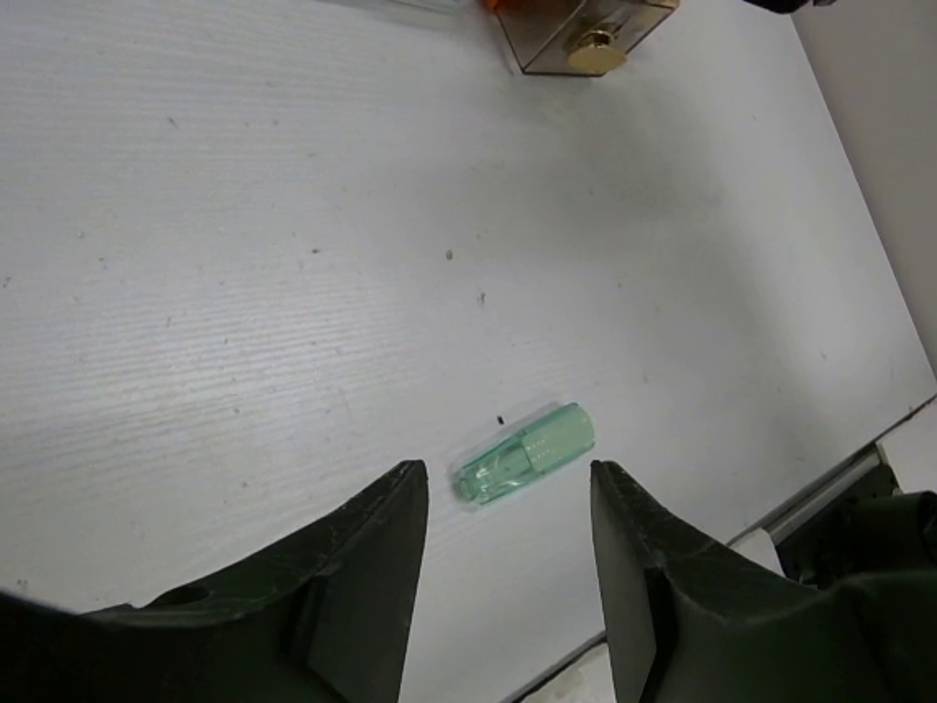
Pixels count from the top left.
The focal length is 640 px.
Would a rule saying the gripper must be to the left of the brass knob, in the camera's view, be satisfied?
Yes.

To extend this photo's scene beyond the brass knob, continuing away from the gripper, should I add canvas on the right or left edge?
Right.

